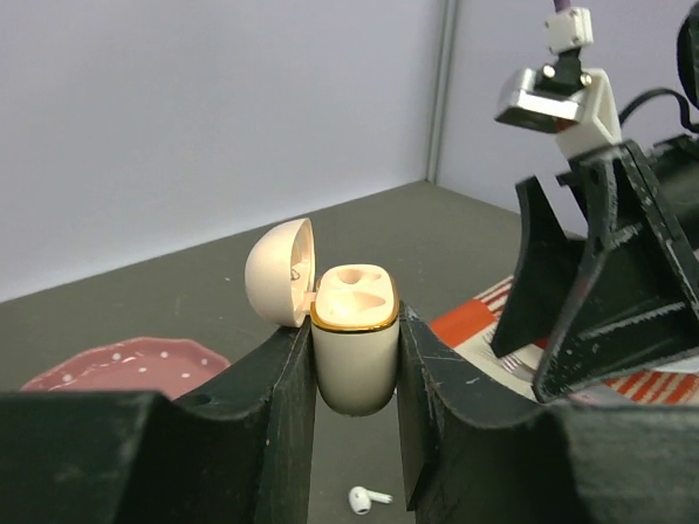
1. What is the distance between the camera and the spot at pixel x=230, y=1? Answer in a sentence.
The camera is 63.7cm from the spot at pixel x=230, y=1.
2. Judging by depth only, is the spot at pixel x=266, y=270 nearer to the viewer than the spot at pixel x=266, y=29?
Yes.
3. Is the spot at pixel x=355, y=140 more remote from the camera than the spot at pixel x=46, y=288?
Yes.
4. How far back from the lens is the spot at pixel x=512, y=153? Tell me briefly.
Maybe 90.5cm.
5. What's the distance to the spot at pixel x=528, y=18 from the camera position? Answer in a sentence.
Its depth is about 80.3cm.
